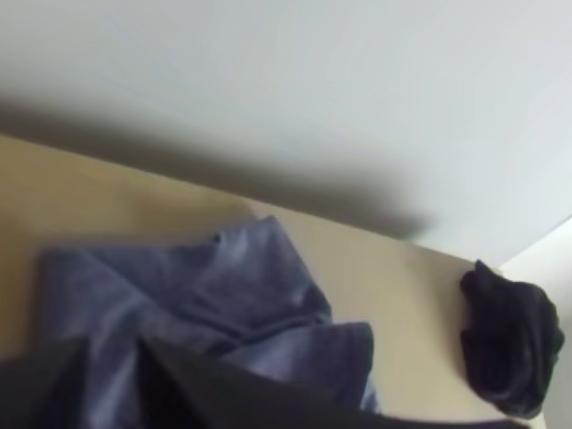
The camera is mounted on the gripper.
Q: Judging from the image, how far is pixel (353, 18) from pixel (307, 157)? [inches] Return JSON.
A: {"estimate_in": 9.1}
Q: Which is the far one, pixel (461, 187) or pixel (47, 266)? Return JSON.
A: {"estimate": "pixel (461, 187)"}
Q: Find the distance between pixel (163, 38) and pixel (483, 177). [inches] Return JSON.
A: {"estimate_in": 24.2}
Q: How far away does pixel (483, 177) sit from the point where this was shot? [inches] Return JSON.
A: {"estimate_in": 35.4}
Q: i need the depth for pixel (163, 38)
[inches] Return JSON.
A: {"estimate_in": 20.5}
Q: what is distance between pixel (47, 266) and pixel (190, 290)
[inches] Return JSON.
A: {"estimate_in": 4.7}
